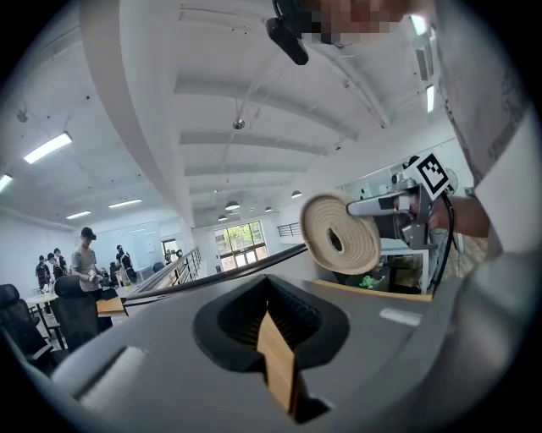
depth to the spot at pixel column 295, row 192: 6.0 metres
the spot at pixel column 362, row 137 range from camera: 4.1 metres
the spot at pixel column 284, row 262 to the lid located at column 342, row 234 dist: 0.7 metres
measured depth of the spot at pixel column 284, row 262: 0.8 metres
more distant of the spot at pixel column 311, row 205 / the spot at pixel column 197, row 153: The spot at pixel column 197, row 153
